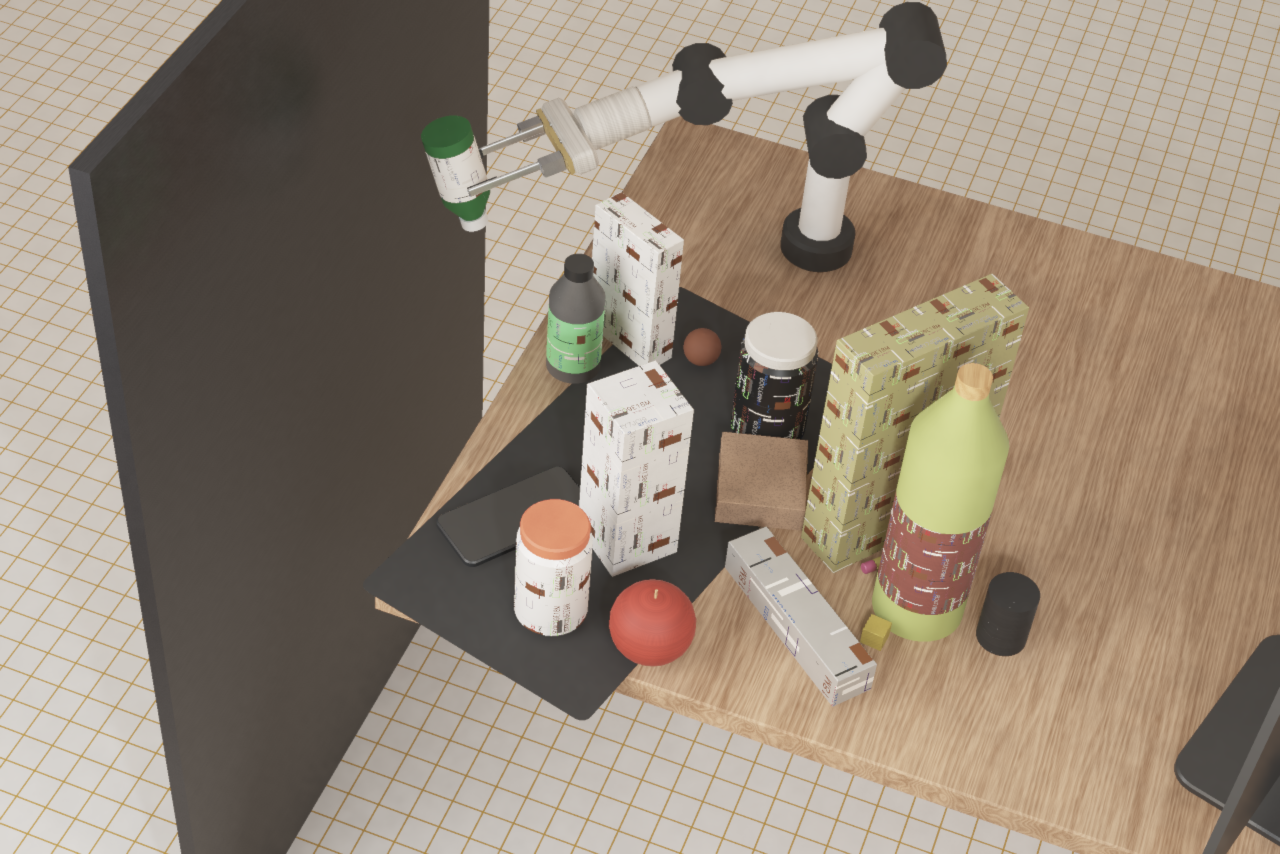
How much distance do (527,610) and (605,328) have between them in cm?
40.7

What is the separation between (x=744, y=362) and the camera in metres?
2.106

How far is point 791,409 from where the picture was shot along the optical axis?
2.126 meters

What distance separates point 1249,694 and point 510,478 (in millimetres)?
736

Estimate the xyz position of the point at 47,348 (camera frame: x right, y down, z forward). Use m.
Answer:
(-0.953, -0.126, 3.431)

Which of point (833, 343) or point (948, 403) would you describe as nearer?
point (948, 403)

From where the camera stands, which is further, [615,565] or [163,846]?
[163,846]

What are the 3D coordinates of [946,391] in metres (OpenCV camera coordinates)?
(0.282, -0.033, 1.961)

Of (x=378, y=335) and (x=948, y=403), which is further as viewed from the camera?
(x=378, y=335)

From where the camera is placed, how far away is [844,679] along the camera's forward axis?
1931mm

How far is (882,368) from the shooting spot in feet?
6.162

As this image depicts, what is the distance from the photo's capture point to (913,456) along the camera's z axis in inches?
73.67

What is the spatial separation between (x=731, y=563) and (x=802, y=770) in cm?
98.7

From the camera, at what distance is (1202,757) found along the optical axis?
1.931m

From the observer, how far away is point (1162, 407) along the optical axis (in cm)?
225.5

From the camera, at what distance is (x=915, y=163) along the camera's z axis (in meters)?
3.904

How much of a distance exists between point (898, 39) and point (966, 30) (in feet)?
6.927
